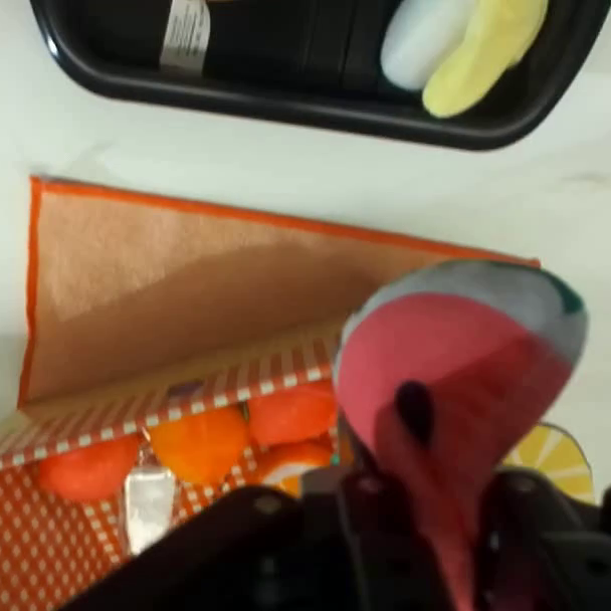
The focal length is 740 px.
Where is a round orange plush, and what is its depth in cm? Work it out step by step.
Pixel: (81, 473)
Edges: (43, 488), (137, 460)
Size in the image = sqrt((137 - 43)^2 + (488 - 460)^2) = 98 px
Real size: about 5.1 cm
Depth = focal length * real size / size in the image = 740 * 5.1 / 98 = 38.5 cm
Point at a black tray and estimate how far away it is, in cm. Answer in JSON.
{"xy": [390, 117], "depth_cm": 34.7}
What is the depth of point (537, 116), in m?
0.34
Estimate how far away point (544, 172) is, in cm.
38.4
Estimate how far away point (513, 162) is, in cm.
38.1
